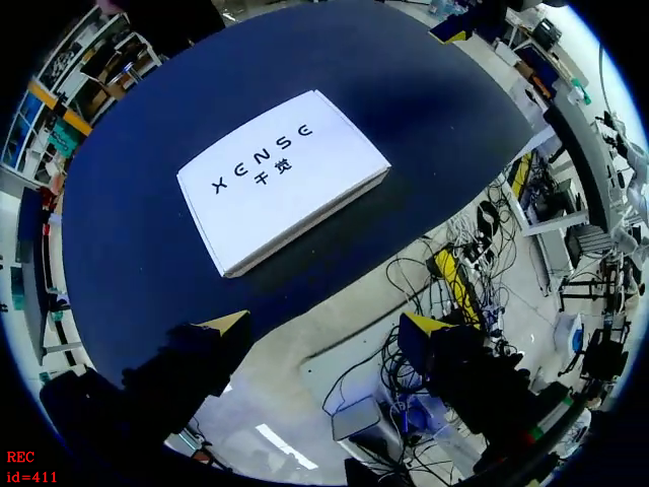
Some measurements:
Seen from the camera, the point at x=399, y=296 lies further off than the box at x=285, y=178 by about 73.8 cm.
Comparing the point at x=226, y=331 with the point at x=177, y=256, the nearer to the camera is the point at x=226, y=331.
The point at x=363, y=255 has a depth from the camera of 23.3 cm.
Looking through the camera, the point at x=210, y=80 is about 27.4 cm away.
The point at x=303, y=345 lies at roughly 90.6 cm from the camera.
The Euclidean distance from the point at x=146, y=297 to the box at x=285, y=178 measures 25.5 cm.
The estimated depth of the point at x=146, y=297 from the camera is 21.3 cm.
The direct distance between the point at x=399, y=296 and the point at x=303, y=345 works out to 49.9 cm.
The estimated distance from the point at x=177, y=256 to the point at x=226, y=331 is 20.7 cm.
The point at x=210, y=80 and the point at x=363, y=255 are 40.5 cm apart.
